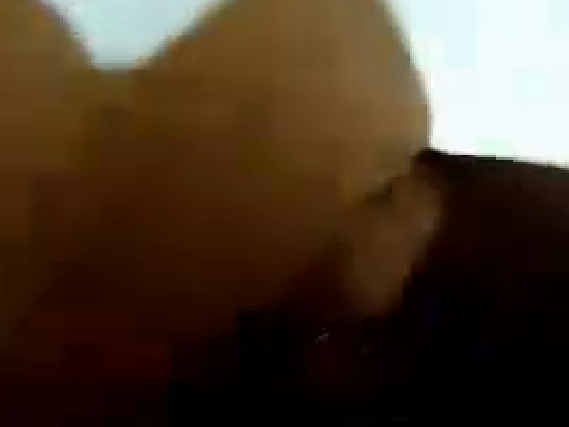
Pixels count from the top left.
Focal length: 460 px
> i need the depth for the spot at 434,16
approx. 12.8 cm
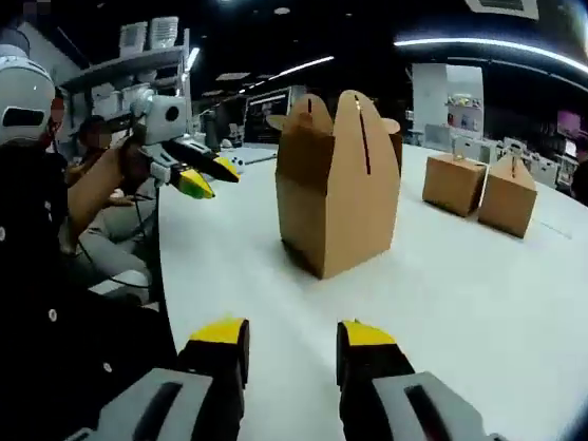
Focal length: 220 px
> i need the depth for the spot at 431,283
approx. 18.2 cm
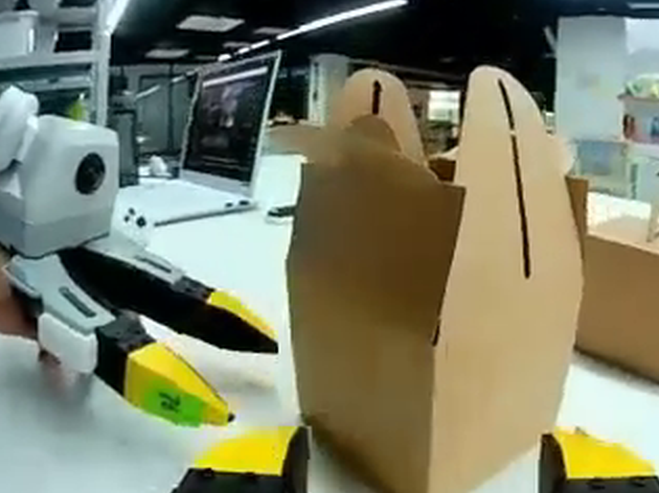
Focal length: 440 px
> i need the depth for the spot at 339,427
approx. 18.5 cm
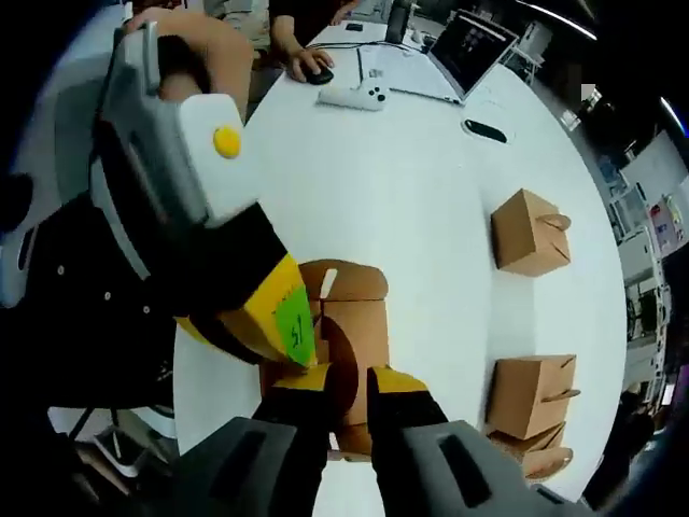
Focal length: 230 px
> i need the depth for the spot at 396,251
approx. 27.7 cm
